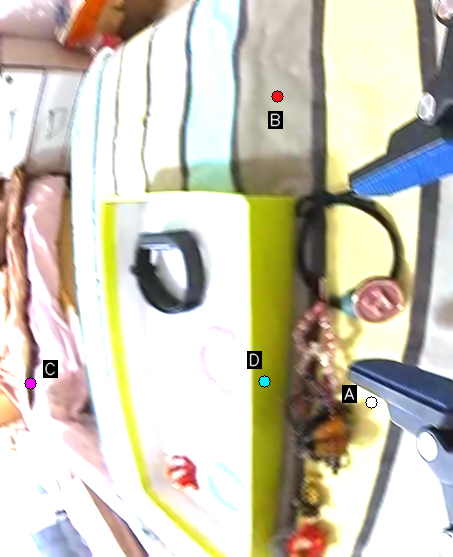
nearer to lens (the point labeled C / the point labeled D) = point labeled D
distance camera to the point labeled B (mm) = 159
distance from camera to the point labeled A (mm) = 149
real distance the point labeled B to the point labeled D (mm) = 139
